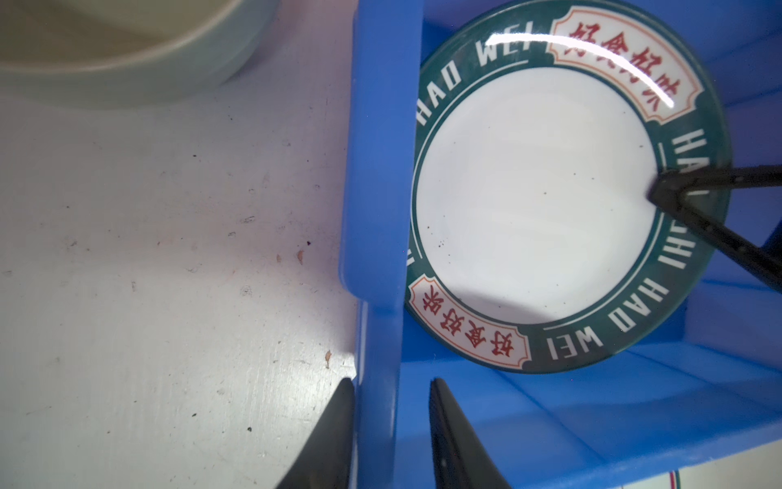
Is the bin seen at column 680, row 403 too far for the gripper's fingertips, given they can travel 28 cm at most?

no

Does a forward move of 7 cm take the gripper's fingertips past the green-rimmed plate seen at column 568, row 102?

no

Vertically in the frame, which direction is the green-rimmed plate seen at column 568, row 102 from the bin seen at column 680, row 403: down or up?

up

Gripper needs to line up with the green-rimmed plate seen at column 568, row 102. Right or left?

right

